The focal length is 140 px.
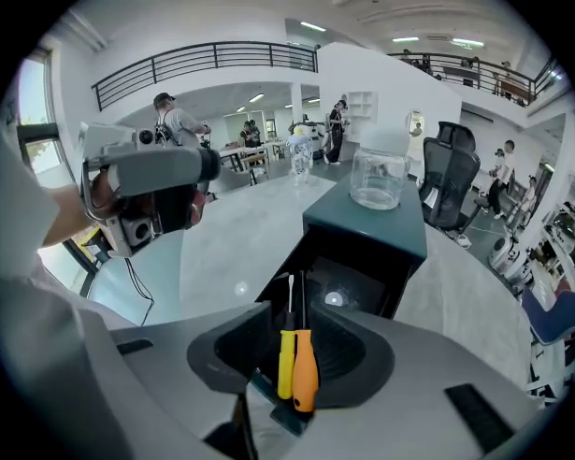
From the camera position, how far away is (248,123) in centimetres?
398.9

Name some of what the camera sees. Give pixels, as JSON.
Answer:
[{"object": "orange screwdriver", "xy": [305, 367]}, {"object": "yellow screwdriver", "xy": [286, 359]}]

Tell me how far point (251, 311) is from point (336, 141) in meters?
4.319

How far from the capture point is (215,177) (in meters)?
0.100

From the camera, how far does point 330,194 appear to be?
21.2 cm

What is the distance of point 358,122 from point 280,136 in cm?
294.6

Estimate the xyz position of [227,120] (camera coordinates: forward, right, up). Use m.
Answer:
(4.165, -2.179, 3.985)

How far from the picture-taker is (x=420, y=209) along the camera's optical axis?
0.161 m

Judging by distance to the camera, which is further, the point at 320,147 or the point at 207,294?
the point at 320,147

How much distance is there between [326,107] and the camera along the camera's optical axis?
3.294m

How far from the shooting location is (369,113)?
8.362 ft

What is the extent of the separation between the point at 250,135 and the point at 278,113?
154.1 centimetres

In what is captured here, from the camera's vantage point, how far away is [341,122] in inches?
122.40

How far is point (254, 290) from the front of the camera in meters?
0.266

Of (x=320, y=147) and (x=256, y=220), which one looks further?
(x=320, y=147)

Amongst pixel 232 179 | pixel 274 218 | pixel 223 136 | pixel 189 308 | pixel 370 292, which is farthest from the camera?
pixel 223 136

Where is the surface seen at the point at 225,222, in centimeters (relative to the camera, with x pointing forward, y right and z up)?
(46.9, -21.5, 2.8)

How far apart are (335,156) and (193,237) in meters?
4.091
